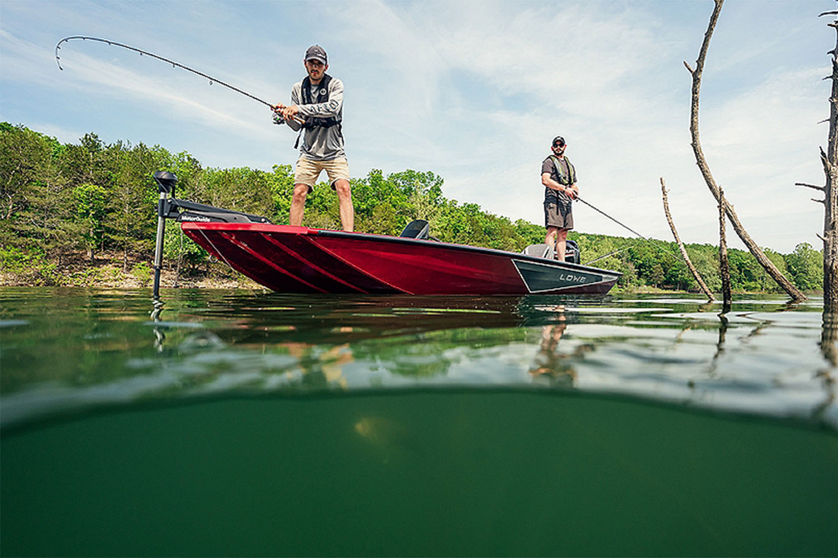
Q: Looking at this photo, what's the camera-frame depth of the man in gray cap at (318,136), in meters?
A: roughly 4.86 m
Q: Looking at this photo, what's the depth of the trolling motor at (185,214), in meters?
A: roughly 4.13 m
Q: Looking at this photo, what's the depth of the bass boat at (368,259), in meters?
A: roughly 4.50 m
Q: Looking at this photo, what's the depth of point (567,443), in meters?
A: roughly 1.45 m
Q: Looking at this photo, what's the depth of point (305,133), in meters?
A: roughly 4.91 m
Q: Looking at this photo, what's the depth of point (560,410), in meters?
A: roughly 1.49 m
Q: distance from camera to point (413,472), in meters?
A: roughly 1.37 m
